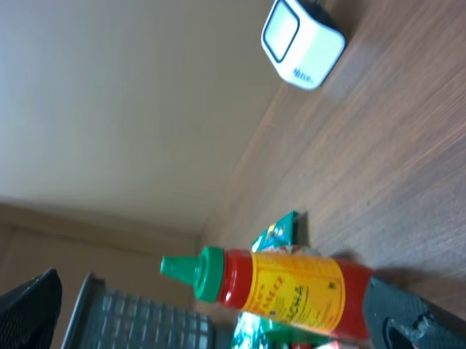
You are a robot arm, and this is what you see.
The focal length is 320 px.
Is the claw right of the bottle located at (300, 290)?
No
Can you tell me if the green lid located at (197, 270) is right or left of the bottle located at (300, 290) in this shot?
left
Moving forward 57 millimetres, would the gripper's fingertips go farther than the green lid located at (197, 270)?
No
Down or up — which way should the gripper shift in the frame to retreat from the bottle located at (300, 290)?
up
